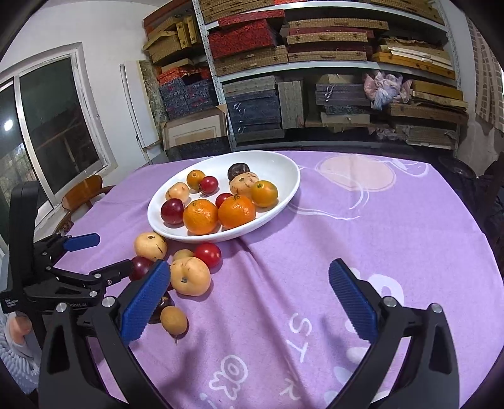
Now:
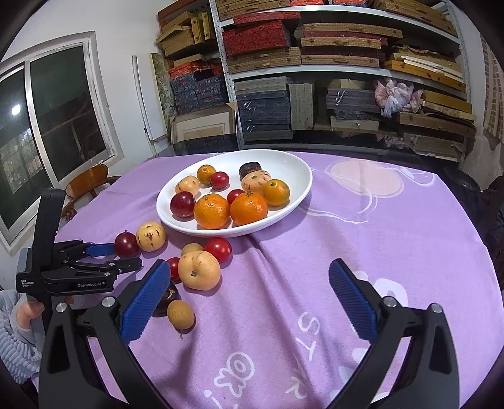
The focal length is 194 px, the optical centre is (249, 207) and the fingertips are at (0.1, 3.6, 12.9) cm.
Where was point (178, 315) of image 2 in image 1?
[171, 321]
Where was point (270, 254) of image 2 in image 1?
[260, 256]
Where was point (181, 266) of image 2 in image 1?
[172, 273]
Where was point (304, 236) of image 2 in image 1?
[294, 236]
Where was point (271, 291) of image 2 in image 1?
[261, 293]
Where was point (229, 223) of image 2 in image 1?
[218, 227]
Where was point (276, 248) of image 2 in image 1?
[266, 250]
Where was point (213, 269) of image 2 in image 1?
[202, 274]
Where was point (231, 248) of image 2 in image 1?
[220, 253]
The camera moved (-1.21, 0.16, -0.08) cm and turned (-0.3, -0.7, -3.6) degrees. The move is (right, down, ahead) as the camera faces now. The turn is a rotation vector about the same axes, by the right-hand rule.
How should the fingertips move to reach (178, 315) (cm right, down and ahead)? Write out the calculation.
In image 1: (171, 321)
Lens distortion: too large to triangulate
Depth by eye ≈ 14.4 cm
Right of the camera ≈ -6.2 cm
Down from the camera ≈ 9.6 cm
Offset = (right, down, depth) − fingertips = (-6.2, 9.6, 14.4) − (0.1, 3.6, 12.9) = (-6.3, 6.0, 1.5) cm
Between the fingers? no
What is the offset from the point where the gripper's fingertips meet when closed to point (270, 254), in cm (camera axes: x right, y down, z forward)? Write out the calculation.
In image 1: (260, 256)
Lens distortion: small
With the camera's turn undone = (260, 256) rotated by (0.3, 0.7, 3.6) degrees = (259, 256)
Shift in x = 259 − 270 = -11 px
Pixels from centre = 259 − 249 = 10 px
Depth = (focal length × move right − pixels from centre × move ahead) / shift = (194 × (-1.21) − 10 × (-0.08)) / (-11) = (-234.74 − (-0.8)) / (-11) = -233.94 / (-11) = 21.3 cm
Right of the camera ≈ 2.4 cm
Down from the camera ≈ 5.3 cm
Offset = (right, down, depth) − fingertips = (2.4, 5.3, 21.3) − (0.1, 3.6, 12.9) = (2.3, 1.7, 8.4) cm
Between the fingers? no
